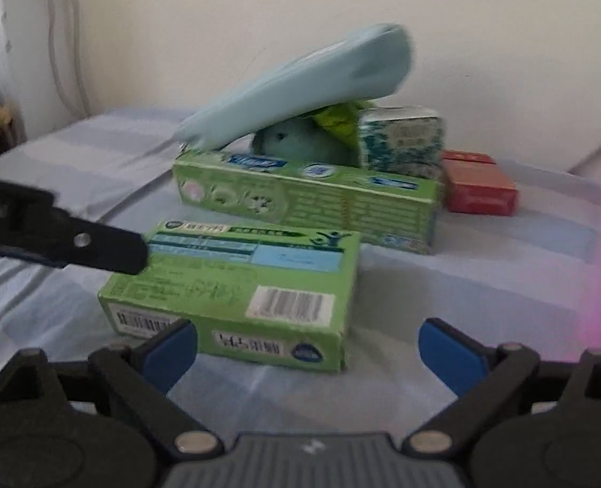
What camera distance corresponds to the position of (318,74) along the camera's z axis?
0.227 meters

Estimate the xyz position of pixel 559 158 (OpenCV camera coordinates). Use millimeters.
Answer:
(249, -81, 315)

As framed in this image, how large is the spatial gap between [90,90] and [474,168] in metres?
0.551

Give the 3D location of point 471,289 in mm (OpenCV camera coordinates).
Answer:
(94, 26, 203)

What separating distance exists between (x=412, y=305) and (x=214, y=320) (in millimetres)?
100

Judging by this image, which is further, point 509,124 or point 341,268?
point 509,124

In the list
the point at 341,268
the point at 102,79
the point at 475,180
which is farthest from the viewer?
the point at 102,79

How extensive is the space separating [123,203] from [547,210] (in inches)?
13.49

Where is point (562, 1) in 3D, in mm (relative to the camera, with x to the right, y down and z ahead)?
(225, -208, 237)

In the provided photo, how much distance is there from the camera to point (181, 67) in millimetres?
424

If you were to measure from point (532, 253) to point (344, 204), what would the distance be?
0.127 metres

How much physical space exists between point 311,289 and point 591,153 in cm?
32.0

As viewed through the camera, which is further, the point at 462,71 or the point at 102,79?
the point at 102,79

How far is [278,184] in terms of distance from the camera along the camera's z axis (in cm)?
24.4

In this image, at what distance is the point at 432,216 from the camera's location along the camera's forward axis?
8.77 inches

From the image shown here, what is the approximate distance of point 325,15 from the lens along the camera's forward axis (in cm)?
33.3

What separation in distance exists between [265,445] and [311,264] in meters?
0.128

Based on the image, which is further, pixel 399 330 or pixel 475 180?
pixel 475 180

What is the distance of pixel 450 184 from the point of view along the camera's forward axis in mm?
270

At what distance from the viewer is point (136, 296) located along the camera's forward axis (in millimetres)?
170

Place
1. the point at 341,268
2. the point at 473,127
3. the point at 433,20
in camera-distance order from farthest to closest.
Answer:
the point at 473,127, the point at 433,20, the point at 341,268

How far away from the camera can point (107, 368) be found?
77mm

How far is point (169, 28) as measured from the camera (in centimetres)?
40.2
